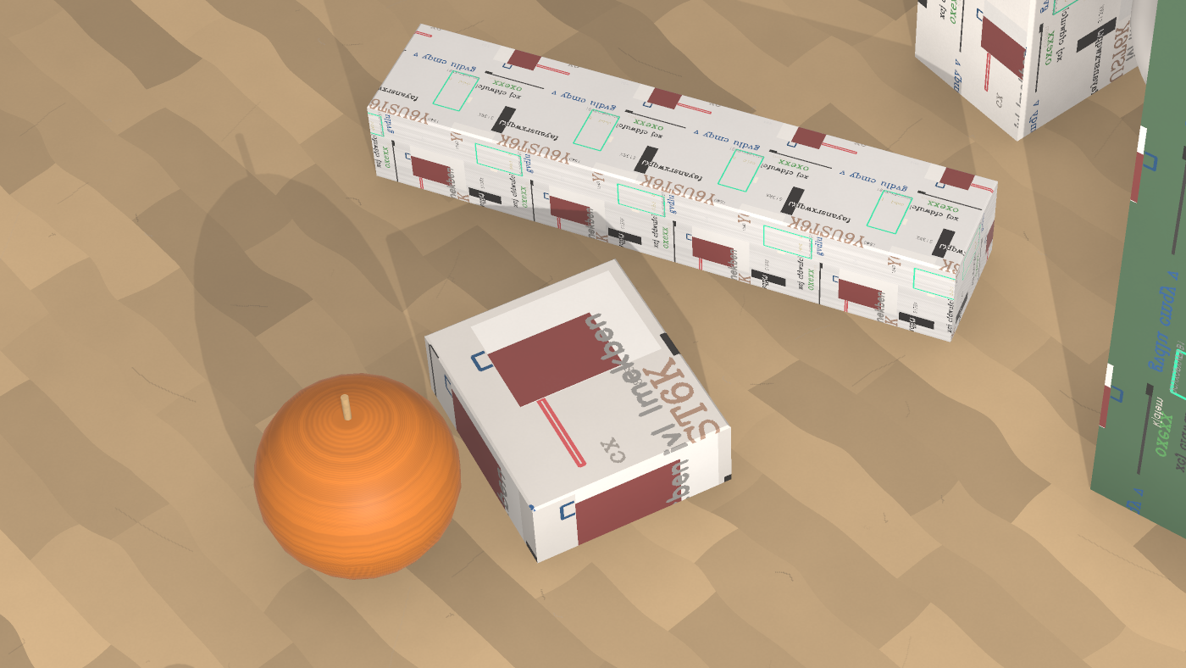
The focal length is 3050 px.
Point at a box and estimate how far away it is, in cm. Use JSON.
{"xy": [685, 180], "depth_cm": 105.5}
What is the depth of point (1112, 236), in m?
1.08
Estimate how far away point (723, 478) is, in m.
1.01
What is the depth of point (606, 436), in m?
0.99
